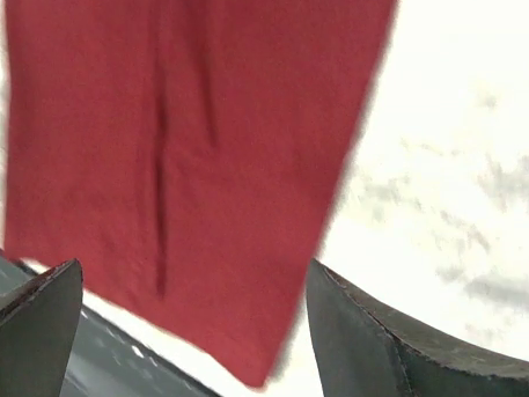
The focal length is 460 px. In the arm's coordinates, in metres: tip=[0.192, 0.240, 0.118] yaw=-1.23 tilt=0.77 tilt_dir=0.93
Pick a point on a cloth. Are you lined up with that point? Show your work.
Cloth: pixel (190, 76)
Going straight down, the gripper lands at: (294, 208)
Error right in the picture ≈ -0.059 m
Error up in the picture ≈ 0.066 m
Picture right, in the arm's axes = (cos(yaw), sin(yaw)) = (cos(-1.23), sin(-1.23)) = (0.334, -0.942)
Picture up, in the arm's axes = (-sin(yaw), cos(yaw)) = (0.942, 0.334)
Move = error right × picture right + error up × picture up = -0.059 × (0.334, -0.942) + 0.066 × (0.942, 0.334) = (0.042, 0.078) m
Target = tip + move = (0.192, 0.240) + (0.042, 0.078) = (0.234, 0.318) m
Length of the move = √(0.042² + 0.078²) = 0.089 m
Lined up (within 0.02 m)? 0.089 ≥ 0.02, so no
